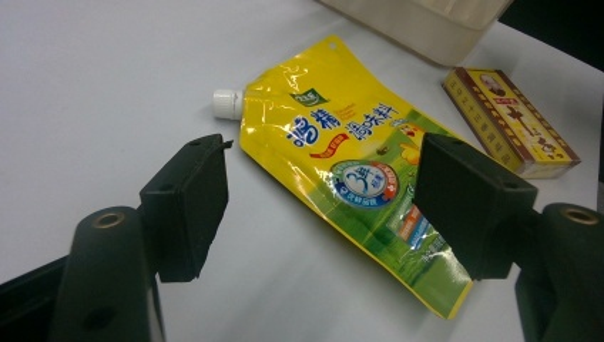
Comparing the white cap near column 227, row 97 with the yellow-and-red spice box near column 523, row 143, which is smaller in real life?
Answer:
white cap
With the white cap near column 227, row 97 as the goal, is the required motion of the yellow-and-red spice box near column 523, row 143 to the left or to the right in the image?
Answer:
left
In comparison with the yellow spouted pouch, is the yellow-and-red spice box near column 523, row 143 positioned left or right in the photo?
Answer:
right
